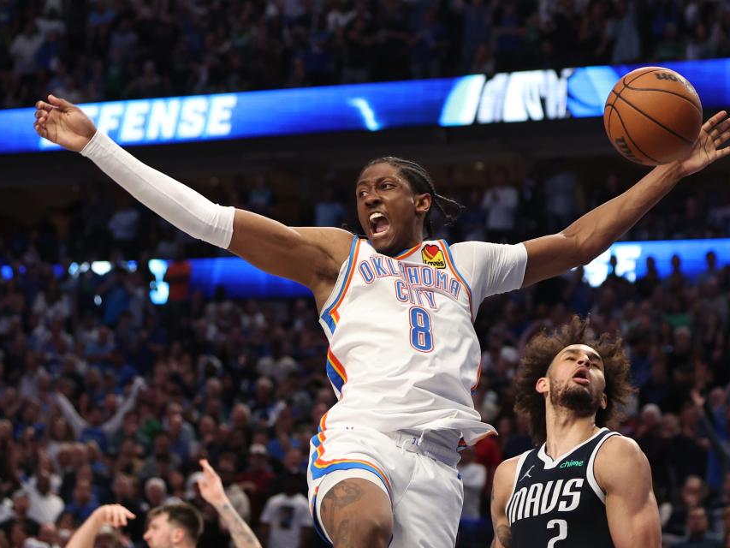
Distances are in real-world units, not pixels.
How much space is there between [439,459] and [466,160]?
16.6m

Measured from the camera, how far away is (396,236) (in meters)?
4.44

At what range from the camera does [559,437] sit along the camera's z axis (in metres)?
4.70

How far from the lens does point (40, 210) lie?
999 inches

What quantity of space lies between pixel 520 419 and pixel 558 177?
21.0 feet

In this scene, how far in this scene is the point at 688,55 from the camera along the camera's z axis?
617 inches

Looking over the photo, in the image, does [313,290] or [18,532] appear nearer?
[313,290]

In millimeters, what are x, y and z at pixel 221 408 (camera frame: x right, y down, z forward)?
(-1630, 1519, 13405)

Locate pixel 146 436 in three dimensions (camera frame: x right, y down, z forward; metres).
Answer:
(-2.41, 1.79, 13.06)

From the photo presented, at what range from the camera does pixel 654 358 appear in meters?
12.0

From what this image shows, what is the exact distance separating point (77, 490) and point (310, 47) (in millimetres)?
8805

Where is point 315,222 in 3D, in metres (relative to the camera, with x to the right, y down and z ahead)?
(-0.75, -0.79, 17.91)

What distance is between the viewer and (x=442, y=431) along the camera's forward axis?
4.14 m

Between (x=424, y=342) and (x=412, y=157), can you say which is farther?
(x=412, y=157)

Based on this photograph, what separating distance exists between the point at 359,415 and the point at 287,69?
14604mm

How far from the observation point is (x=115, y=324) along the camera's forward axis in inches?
669

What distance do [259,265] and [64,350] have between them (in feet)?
41.0

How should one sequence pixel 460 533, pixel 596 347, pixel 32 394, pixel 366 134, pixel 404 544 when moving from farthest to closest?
1. pixel 366 134
2. pixel 32 394
3. pixel 460 533
4. pixel 596 347
5. pixel 404 544

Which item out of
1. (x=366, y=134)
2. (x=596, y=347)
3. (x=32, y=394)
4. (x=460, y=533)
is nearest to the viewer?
(x=596, y=347)

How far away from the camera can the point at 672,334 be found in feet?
41.6

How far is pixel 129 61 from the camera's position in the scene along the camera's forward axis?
760 inches

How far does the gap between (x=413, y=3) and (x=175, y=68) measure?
405 centimetres

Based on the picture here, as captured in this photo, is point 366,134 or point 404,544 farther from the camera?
point 366,134
